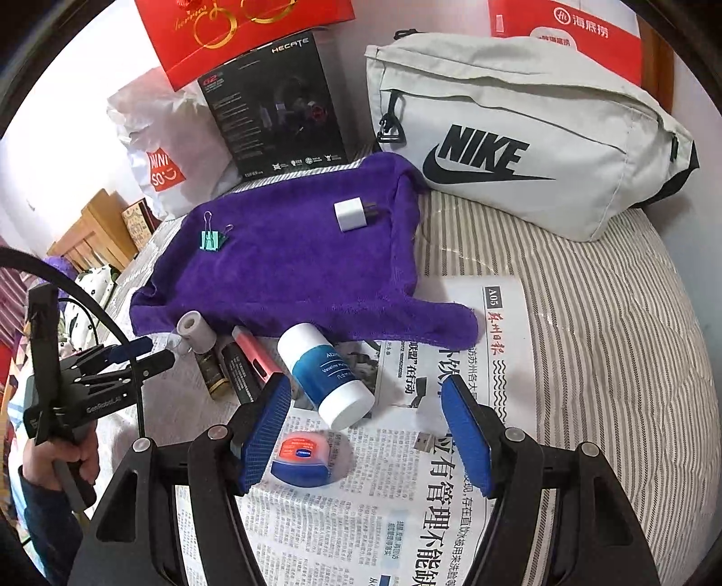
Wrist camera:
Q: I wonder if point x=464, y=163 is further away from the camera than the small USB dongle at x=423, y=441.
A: Yes
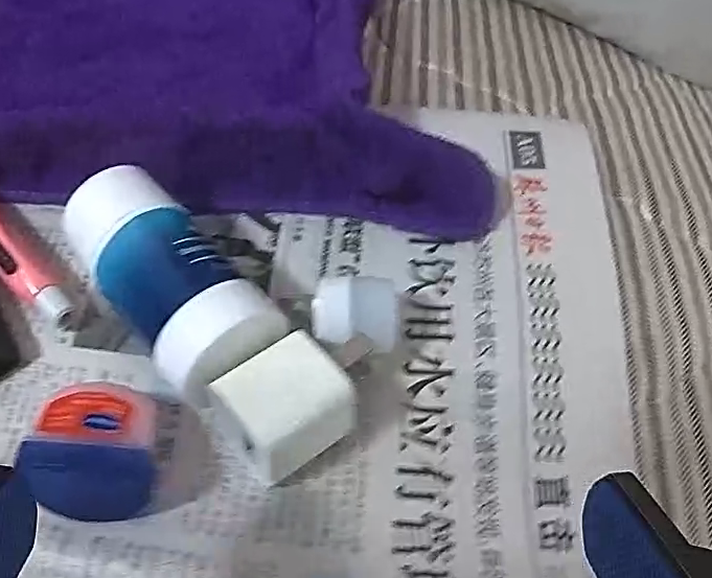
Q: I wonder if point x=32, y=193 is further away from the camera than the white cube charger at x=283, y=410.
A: Yes
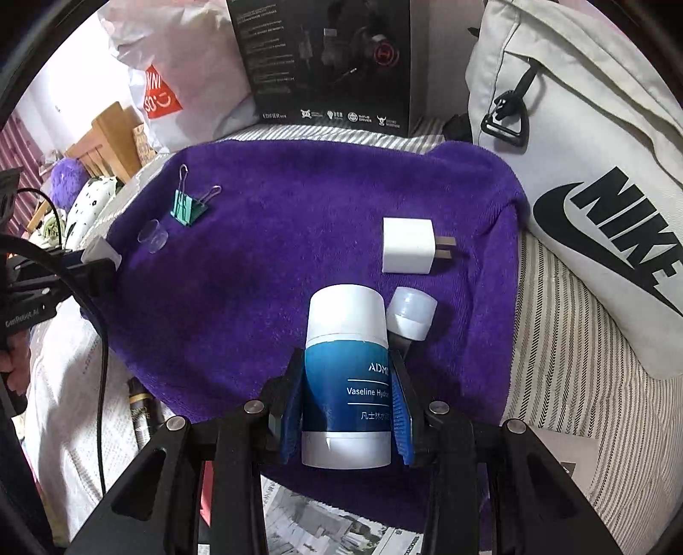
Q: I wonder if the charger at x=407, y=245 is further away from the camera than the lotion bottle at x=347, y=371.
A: Yes
